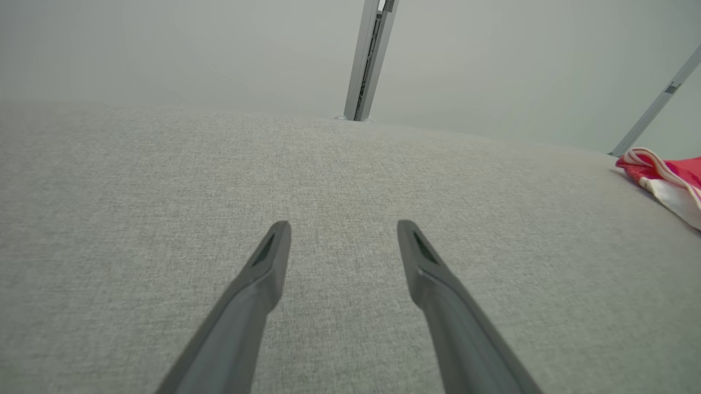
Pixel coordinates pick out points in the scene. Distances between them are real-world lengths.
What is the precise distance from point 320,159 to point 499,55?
2.172 feet

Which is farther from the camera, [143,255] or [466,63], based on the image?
[466,63]

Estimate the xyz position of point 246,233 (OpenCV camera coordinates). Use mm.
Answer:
(-59, 14, 153)

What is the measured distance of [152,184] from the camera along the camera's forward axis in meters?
0.170

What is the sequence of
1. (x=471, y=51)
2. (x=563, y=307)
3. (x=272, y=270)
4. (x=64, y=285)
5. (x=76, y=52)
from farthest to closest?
(x=471, y=51)
(x=76, y=52)
(x=563, y=307)
(x=64, y=285)
(x=272, y=270)

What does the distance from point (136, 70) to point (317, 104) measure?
0.377 m

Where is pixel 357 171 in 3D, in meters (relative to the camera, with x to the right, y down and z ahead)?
(0.007, -0.032, 0.226)

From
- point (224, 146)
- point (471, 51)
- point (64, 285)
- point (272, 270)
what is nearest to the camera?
point (272, 270)

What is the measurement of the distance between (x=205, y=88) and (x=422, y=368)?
66.0cm

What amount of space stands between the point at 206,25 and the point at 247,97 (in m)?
0.148

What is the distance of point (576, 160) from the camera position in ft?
1.244

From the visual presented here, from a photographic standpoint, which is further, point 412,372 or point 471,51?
point 471,51

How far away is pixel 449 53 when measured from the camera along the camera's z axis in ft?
2.042

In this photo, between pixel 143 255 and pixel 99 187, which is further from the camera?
pixel 99 187

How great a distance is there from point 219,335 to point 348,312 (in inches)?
2.92

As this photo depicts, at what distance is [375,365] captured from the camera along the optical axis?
11.3 centimetres

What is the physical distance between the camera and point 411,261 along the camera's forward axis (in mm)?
85

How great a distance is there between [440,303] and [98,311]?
0.135m

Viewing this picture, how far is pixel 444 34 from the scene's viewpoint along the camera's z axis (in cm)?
59.2

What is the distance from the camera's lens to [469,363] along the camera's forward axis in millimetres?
57

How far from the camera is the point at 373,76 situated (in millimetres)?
631

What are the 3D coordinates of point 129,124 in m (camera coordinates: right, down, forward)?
(-0.193, -0.074, 0.228)

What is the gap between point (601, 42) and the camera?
665 millimetres
